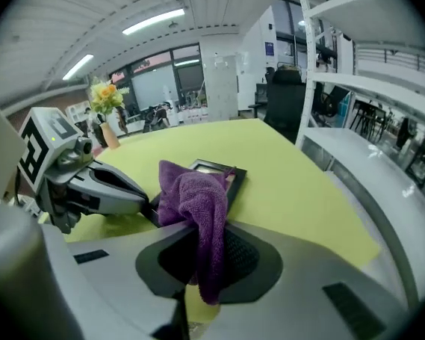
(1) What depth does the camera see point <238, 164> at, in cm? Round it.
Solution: 24 centimetres
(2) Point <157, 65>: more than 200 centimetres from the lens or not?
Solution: Yes
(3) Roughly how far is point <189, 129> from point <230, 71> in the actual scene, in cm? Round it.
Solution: 318 centimetres
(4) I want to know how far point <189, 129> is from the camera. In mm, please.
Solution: 472 millimetres
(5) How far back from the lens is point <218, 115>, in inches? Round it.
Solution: 125 inches
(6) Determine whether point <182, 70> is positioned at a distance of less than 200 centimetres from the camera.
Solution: No
